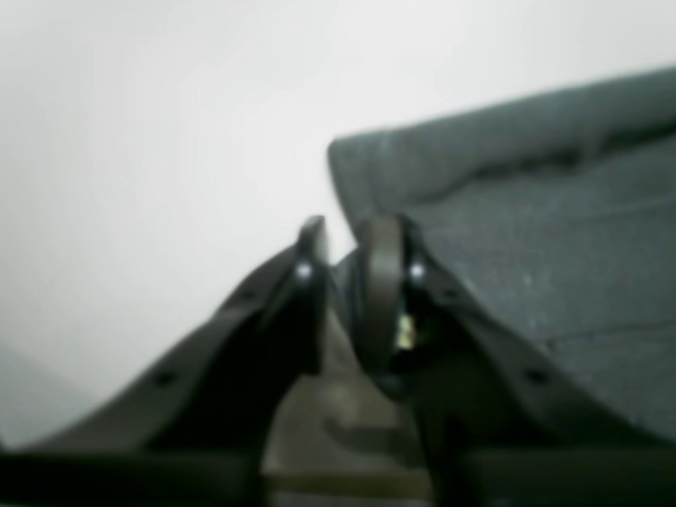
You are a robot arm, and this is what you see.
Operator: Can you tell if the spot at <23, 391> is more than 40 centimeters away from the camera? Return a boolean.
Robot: False
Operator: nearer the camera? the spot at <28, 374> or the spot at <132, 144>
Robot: The spot at <132, 144>
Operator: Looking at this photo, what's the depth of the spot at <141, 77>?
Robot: 12.7 centimeters
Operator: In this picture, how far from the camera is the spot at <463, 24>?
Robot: 10.6 centimeters
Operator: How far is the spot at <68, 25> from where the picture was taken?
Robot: 12.5 centimeters
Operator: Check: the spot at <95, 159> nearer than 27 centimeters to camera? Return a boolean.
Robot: True
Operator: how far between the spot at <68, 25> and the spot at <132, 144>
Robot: 3.9 centimeters
